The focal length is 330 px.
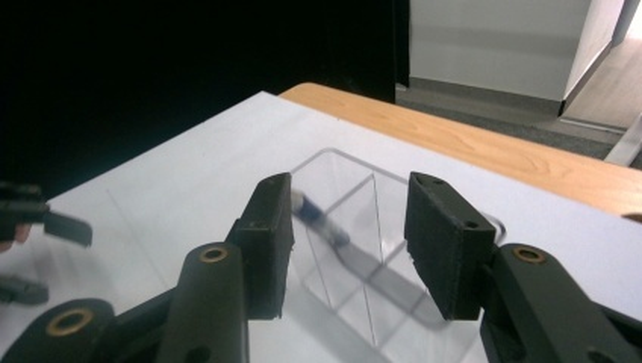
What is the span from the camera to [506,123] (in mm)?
1496

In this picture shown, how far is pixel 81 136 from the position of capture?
88.7 centimetres

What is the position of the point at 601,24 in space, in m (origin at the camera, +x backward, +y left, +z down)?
(-1.435, -1.234, -0.684)

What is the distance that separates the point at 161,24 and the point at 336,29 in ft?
2.365

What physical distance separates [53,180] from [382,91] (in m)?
1.209

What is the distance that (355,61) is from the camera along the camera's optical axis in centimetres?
143.3

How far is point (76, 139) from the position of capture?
88.2 centimetres

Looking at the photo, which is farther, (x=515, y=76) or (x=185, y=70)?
(x=515, y=76)

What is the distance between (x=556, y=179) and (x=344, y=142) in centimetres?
23.5

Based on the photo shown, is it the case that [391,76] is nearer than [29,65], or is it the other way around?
[29,65]

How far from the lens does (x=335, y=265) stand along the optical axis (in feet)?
0.601

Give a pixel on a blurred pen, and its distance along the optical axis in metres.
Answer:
(321, 223), 0.191 metres

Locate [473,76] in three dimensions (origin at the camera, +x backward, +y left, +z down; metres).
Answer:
(-1.635, -0.763, -0.522)

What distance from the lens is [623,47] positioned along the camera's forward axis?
1.818m

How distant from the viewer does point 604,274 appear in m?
0.231

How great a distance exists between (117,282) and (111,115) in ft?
2.577

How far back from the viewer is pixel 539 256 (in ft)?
0.217

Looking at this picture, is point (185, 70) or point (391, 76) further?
point (391, 76)
